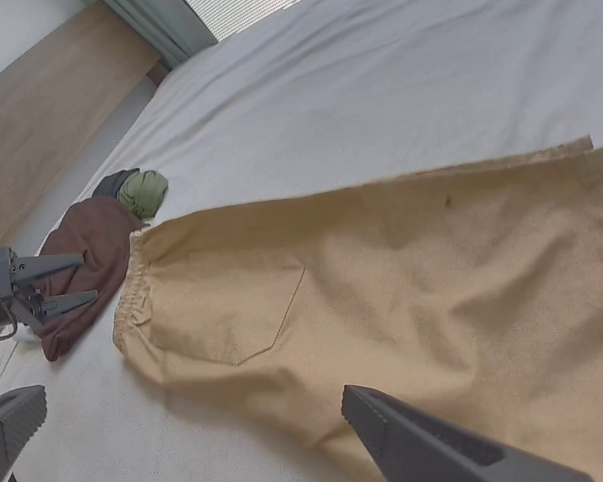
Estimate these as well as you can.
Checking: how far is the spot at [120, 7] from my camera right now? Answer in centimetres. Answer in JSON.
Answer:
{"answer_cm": 101}
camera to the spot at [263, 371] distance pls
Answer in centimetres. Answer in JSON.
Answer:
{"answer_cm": 21}
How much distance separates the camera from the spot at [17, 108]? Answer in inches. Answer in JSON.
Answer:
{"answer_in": 28}
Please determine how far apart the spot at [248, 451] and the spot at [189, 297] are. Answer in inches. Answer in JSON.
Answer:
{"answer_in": 6}
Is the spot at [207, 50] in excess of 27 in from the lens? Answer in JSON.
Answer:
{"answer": true}
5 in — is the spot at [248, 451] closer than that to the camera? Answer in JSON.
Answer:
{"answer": false}
